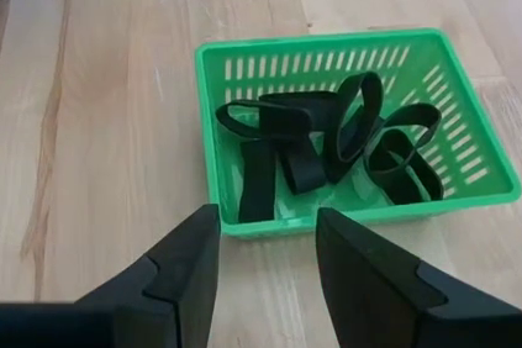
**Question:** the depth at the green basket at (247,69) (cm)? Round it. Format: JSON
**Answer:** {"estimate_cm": 24}

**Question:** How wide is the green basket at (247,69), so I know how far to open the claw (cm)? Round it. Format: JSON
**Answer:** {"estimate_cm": 15}

